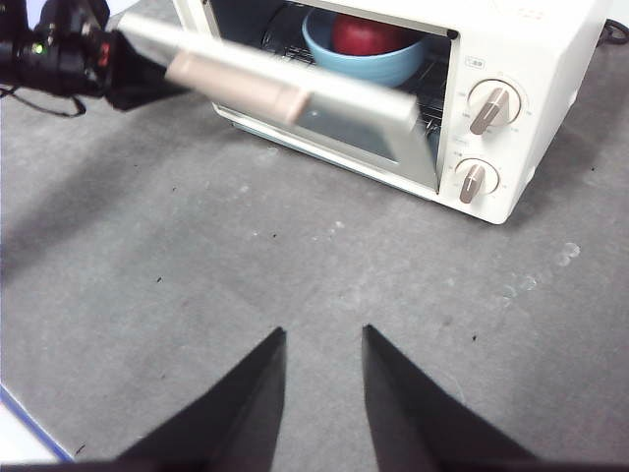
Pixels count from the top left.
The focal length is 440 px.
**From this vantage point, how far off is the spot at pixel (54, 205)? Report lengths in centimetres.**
51.9 cm

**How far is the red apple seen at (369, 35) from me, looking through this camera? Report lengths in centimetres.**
37.7 cm

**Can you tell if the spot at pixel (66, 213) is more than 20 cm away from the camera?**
yes

